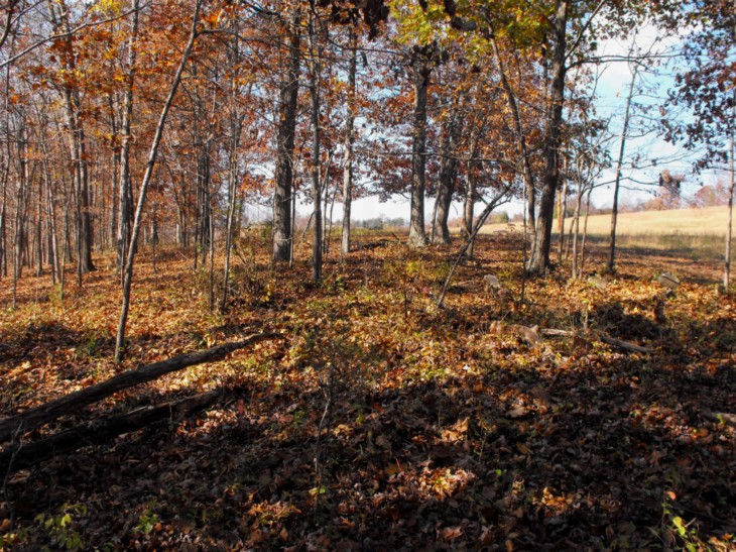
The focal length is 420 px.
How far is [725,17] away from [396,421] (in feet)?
38.9

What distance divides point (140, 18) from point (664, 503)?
1654 centimetres

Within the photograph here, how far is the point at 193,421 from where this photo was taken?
18.9 feet

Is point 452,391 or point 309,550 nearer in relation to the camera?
point 309,550

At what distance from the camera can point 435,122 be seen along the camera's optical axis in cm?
1275

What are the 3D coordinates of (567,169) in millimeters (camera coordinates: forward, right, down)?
(10977, 5165, -2772)

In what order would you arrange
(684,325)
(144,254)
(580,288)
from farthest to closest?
(144,254) → (580,288) → (684,325)

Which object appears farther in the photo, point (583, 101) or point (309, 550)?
point (583, 101)

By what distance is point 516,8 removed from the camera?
349 inches

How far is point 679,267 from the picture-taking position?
14812 millimetres

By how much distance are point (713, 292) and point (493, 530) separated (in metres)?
9.00

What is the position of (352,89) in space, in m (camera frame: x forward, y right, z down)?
(9.83, -0.36, -4.33)

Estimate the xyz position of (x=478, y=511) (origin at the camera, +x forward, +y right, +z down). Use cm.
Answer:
(382, 100, 212)

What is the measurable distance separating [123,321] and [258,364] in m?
2.55

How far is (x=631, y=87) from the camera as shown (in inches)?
425

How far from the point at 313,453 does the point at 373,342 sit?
7.99ft

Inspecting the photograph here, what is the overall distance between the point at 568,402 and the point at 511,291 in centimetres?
416

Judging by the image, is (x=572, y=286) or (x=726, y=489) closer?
(x=726, y=489)

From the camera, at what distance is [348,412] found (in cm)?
549

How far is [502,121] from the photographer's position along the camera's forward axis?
10.6m

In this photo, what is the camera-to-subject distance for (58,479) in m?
4.70

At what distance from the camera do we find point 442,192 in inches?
723

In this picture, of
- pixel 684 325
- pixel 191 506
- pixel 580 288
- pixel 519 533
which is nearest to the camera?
pixel 519 533
